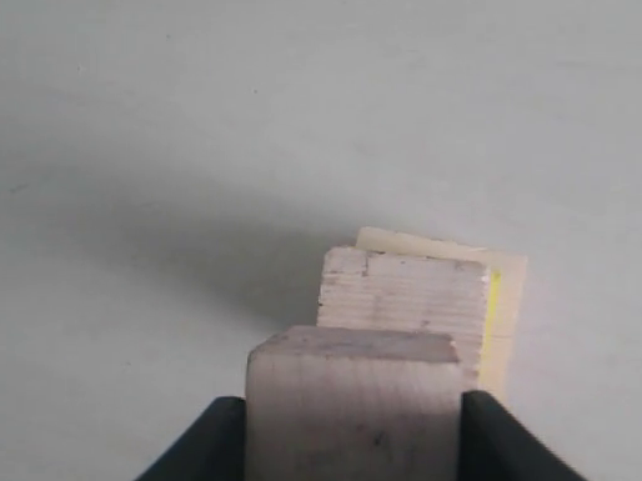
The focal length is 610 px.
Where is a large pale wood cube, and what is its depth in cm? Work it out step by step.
Position in the image: (352, 411)
Opposite edges: (247, 451), (456, 460)
Span in pixels = sqrt((456 - 247)^2 + (460 - 451)^2) = 209 px
Actual span ≈ 3.8 cm
Depth = focal length * actual span / span in pixels = 610 * 3.8 / 209 = 11.1 cm
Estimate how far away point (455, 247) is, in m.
0.291
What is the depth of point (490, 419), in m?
0.103
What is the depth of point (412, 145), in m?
0.376
